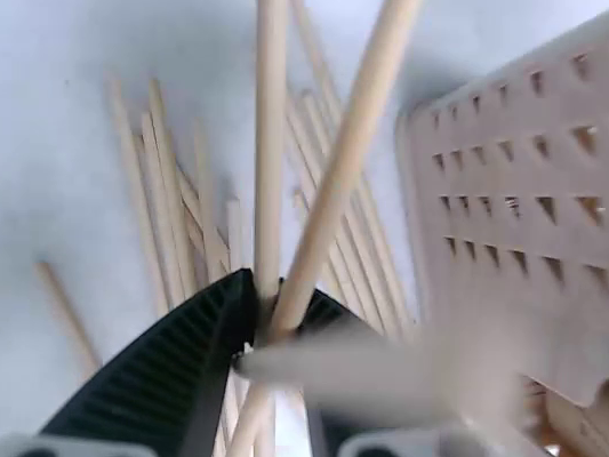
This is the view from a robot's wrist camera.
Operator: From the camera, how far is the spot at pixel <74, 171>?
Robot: ~21.1 cm
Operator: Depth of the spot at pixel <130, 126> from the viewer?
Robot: ~21.3 cm
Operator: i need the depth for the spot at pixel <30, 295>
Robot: ~21.0 cm
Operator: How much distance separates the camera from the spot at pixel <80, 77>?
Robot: ~20.9 cm
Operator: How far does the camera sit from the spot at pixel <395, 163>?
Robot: ~23.1 cm
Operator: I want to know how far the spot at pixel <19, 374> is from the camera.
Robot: ~21.2 cm
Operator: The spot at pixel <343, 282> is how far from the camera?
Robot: ~22.9 cm
